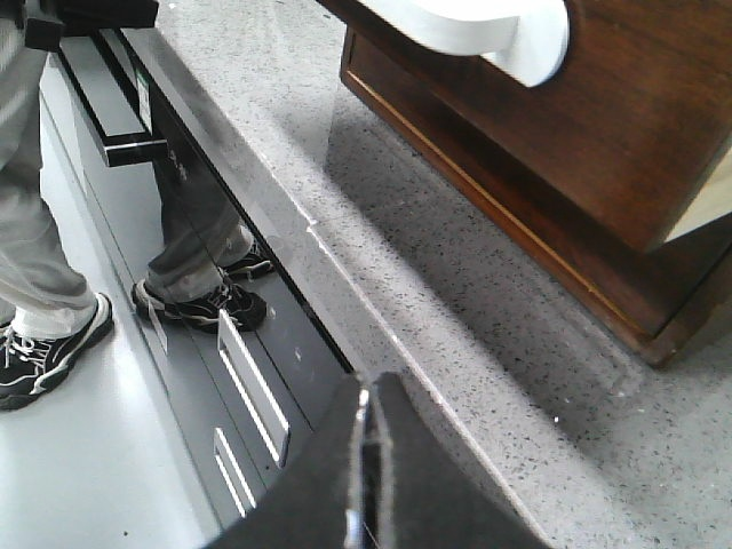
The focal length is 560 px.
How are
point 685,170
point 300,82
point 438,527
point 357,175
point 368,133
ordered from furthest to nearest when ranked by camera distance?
point 300,82
point 368,133
point 357,175
point 685,170
point 438,527

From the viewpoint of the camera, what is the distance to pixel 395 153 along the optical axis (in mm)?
419

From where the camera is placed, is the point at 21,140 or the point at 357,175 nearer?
the point at 357,175

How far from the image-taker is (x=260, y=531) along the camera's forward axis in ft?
0.208

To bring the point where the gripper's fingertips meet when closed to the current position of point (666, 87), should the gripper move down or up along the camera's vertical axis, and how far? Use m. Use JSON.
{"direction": "up", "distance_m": 0.083}

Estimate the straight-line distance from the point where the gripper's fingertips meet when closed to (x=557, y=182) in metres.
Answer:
0.126

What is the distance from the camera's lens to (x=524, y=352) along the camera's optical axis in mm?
295

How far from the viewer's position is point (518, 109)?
21.1 cm

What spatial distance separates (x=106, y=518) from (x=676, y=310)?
1044 mm

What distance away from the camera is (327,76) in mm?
493

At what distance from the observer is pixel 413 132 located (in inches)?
16.53

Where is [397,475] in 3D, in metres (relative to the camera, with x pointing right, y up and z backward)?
(0.004, -0.029, -0.076)

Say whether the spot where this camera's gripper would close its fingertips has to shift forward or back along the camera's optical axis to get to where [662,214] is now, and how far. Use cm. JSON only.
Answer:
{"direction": "forward", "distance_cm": 6.0}

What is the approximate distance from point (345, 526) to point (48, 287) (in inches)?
45.24

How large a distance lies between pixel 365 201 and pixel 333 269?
6.4 centimetres

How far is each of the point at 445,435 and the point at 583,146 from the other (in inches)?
5.69

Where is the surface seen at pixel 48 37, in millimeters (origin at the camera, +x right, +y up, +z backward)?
(-197, 138, -345)

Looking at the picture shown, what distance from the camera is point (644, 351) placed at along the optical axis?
0.303 metres

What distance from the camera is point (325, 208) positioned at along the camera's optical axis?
0.354 metres

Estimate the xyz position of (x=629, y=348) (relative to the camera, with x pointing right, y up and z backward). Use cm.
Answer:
(14.3, -4.7, -31.0)

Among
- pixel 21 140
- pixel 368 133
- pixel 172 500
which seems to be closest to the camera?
pixel 368 133

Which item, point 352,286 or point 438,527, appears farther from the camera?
point 352,286

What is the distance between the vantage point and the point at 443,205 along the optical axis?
381 mm

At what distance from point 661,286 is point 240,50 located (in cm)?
39.0

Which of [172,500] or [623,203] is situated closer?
[623,203]

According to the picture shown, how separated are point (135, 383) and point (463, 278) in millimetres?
1067

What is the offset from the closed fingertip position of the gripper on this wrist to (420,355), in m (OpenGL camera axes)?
(0.024, -0.015, -0.164)
